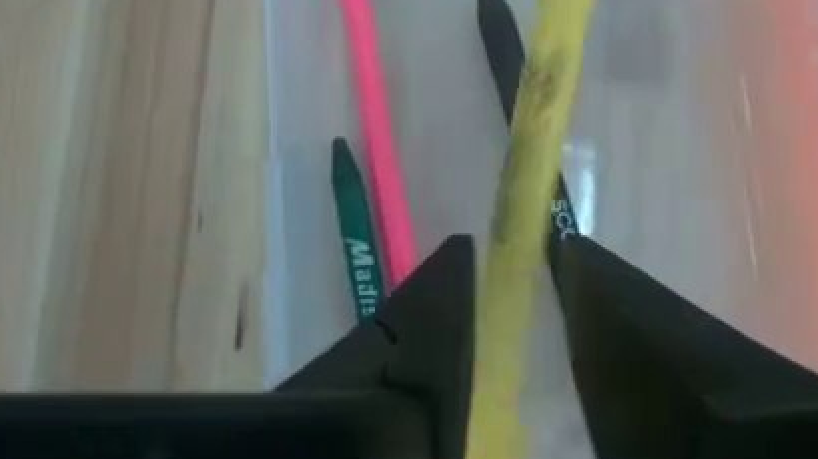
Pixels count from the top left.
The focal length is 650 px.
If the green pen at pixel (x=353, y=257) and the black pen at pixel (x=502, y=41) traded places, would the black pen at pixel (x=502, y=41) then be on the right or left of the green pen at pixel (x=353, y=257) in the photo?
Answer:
left
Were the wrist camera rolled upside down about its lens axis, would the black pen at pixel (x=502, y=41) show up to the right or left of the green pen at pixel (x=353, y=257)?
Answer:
left
